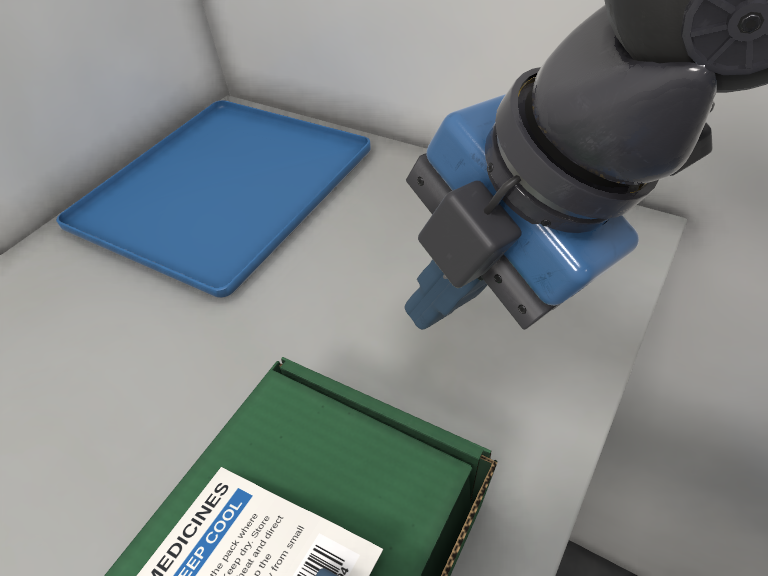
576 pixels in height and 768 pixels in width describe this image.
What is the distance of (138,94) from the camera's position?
677mm

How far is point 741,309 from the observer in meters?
0.601

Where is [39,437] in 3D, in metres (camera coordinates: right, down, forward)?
(-0.267, 0.116, 0.442)

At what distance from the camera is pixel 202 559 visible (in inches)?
11.69

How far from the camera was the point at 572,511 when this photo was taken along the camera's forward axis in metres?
0.373

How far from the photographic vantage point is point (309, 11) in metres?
0.635

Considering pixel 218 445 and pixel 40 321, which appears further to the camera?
pixel 40 321

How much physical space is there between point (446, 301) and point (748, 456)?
25.53 inches

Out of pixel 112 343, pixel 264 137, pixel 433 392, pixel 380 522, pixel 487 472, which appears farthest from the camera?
pixel 264 137

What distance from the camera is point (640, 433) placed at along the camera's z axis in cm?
82.9

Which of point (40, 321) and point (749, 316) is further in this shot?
point (749, 316)

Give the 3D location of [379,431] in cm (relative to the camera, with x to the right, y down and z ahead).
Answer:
(-0.3, 8.7, 34.8)

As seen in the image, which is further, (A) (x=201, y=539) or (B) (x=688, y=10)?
(A) (x=201, y=539)

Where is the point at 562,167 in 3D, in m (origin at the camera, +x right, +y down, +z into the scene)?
(0.068, -0.046, 0.217)

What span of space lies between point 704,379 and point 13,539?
714mm

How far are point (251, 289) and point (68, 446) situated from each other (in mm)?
193

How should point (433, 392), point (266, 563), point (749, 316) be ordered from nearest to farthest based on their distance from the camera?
point (266, 563), point (433, 392), point (749, 316)

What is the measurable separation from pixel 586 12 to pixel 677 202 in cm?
20.3

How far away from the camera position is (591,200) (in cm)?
21.1

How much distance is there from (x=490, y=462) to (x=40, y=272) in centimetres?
48.6

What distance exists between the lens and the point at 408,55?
60.6 cm

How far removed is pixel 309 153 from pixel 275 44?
14.7 cm

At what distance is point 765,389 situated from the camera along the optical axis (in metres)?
0.655
